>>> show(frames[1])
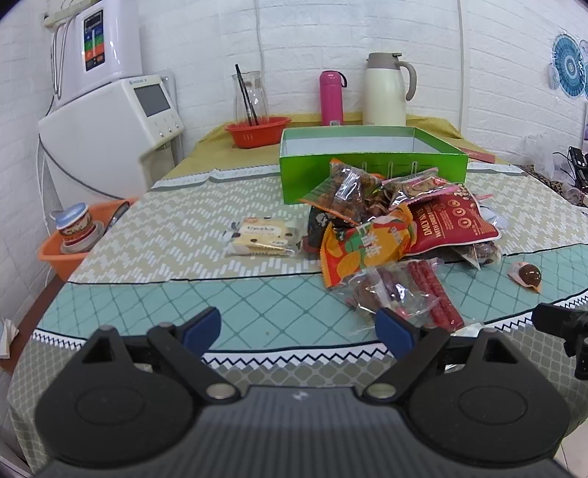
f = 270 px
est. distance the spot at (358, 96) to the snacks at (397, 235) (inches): 28
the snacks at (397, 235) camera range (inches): 9
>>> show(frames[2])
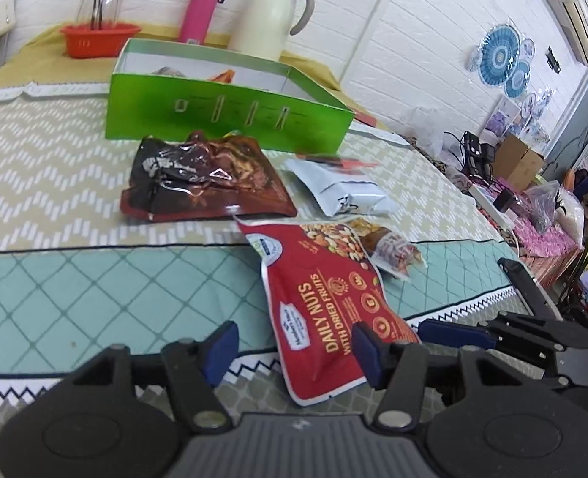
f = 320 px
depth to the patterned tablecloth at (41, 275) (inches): 6
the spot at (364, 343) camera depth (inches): 4
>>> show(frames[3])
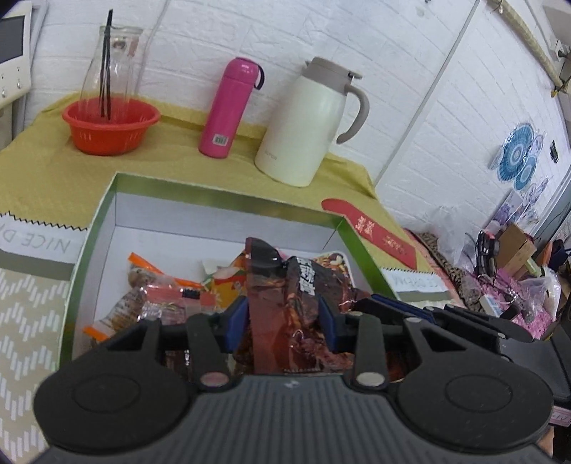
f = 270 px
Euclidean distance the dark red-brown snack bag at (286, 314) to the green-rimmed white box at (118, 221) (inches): 9
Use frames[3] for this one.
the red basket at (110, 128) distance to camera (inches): 11
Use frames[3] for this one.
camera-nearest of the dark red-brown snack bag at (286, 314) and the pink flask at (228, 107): dark red-brown snack bag
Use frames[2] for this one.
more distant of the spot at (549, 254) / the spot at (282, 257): spot at (549, 254)
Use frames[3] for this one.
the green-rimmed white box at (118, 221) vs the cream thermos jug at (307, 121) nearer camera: green-rimmed white box
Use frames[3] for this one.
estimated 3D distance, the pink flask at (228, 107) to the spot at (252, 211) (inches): 10
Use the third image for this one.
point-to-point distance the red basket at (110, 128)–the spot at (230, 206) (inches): 9
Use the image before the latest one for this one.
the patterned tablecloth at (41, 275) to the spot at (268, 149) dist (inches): 11
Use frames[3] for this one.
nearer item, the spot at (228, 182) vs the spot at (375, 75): spot at (228, 182)
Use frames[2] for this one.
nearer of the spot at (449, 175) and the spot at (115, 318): spot at (115, 318)
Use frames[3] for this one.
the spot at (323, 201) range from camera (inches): 21
